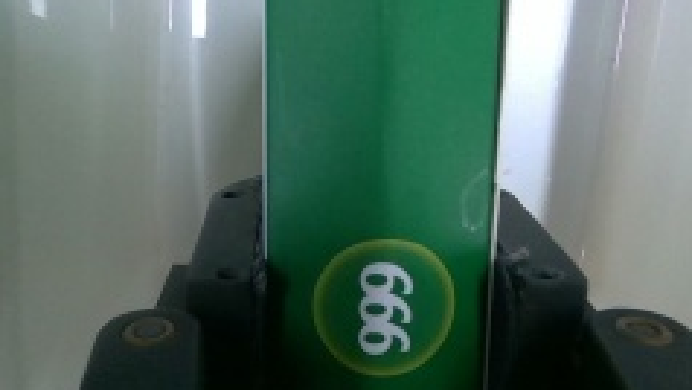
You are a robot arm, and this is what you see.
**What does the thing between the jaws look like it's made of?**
It looks like it's made of thin printed cardboard.

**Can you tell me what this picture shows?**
A green box with 999 printed in a yellow-edged circle sits between two dark gripper jaws, against a pale, glossy background.

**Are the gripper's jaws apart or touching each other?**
Apart, with a box between them

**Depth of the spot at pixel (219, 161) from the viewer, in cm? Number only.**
21

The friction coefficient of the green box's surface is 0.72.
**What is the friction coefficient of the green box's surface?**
The friction coefficient of the green box's surface is 0.72.

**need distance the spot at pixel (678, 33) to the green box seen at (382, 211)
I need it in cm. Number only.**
18

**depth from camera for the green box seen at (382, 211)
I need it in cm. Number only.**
8

